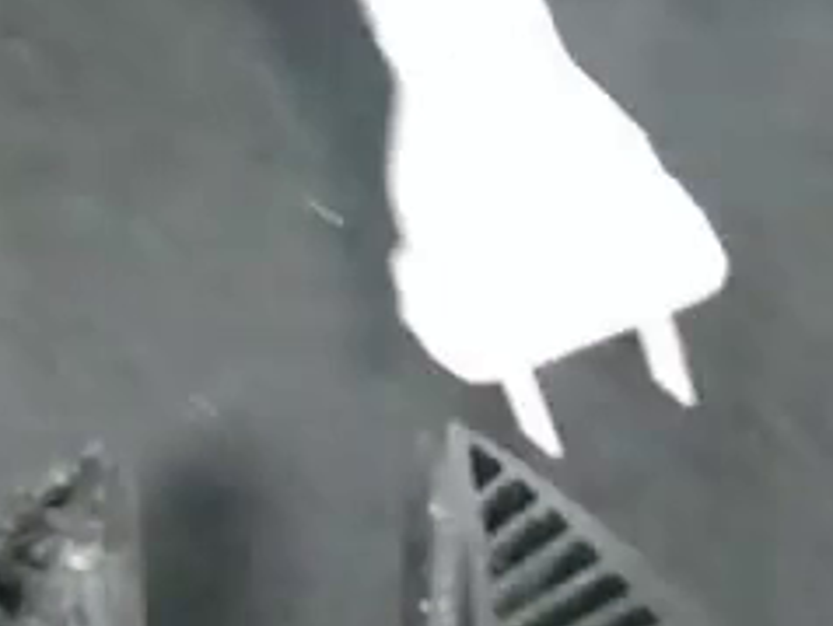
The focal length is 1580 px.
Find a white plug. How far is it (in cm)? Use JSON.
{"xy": [547, 239], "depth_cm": 13.6}
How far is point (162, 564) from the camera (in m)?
0.151
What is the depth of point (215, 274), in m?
0.140
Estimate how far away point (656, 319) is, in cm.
14.4
